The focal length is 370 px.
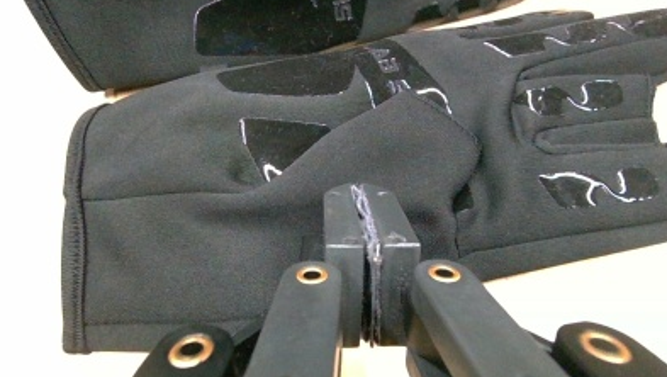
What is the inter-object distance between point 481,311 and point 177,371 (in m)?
0.045

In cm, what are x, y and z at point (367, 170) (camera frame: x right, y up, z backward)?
(1.2, 0.6, -13.3)

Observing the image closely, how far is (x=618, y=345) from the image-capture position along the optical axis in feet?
0.172

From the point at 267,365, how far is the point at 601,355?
0.148 ft

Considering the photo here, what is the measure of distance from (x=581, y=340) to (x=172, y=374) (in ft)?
0.189

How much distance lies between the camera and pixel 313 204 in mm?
127

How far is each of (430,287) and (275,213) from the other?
7.2 centimetres

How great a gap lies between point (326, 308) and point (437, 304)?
0.058 feet

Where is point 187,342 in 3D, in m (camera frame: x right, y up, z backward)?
(-0.022, -0.023, -0.056)

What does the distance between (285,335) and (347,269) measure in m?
0.024

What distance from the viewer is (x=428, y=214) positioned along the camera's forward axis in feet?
0.428

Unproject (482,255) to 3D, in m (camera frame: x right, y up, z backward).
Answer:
(0.051, -0.023, -0.128)

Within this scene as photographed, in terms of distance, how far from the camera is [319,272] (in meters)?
0.068

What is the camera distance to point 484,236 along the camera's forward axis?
129 mm

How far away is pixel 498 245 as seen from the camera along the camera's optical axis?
129 mm

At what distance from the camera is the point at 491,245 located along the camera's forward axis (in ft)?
0.422

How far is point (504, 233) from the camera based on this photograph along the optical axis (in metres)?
0.129

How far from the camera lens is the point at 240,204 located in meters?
0.125
